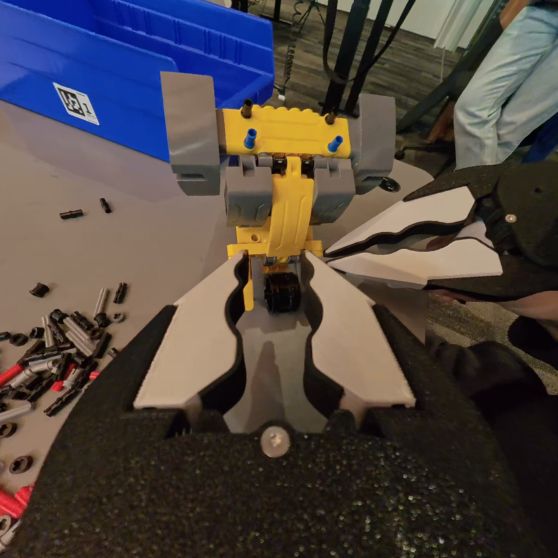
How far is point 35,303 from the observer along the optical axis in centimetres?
17.4

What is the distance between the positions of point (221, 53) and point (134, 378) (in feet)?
1.465

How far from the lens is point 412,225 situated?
0.172 metres

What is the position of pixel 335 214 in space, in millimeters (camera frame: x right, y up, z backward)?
(37, 42, -165)

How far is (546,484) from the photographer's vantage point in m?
0.169

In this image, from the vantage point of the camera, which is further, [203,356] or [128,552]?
[203,356]

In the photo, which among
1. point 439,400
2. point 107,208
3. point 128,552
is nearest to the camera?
point 128,552

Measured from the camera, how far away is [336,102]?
1.360 meters

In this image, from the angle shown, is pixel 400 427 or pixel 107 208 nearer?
pixel 400 427

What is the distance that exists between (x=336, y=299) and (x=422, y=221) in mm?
114

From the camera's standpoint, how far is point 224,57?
0.358m

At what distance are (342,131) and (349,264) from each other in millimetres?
82

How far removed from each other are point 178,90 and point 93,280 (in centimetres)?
14.8

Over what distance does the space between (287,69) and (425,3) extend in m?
5.195

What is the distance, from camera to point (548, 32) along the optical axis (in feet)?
3.152

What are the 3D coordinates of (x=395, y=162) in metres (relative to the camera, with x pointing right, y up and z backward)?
(0.175, 0.174, -0.381)

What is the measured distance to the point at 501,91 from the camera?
112.1cm

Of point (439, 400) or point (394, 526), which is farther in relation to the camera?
point (439, 400)

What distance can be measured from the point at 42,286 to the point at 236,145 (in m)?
0.165

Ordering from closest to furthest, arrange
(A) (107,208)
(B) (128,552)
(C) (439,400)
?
(B) (128,552) → (C) (439,400) → (A) (107,208)

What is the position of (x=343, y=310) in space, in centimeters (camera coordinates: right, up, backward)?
(2.3, -1.1, -9.2)

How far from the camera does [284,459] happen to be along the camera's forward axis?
0.050 metres

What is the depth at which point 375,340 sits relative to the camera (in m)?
0.080
